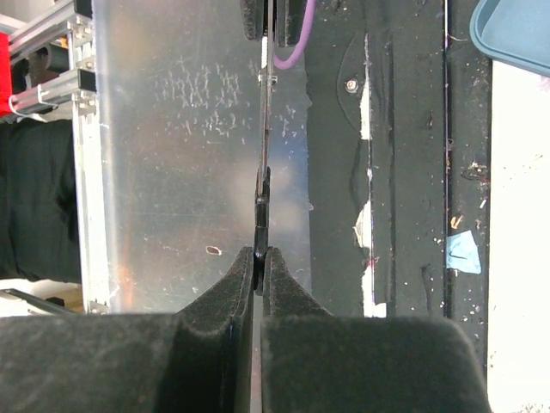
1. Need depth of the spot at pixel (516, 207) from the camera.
24.4 cm
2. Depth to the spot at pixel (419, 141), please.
28.0 cm
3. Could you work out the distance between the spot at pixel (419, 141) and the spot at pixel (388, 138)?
2.6 cm
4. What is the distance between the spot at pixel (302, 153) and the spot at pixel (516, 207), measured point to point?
18.6 cm
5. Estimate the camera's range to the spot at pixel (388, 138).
29.3 cm
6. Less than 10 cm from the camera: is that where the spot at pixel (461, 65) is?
No
